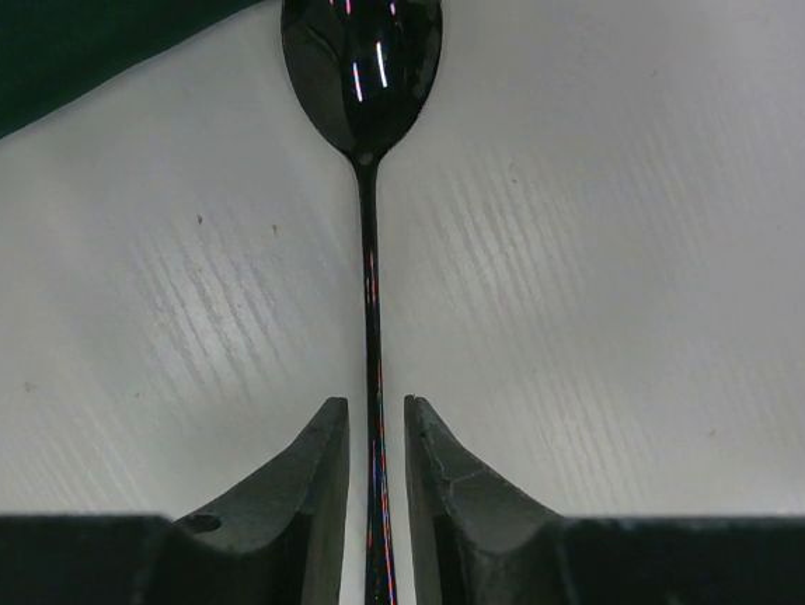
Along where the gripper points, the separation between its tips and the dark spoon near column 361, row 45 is 2.5in.
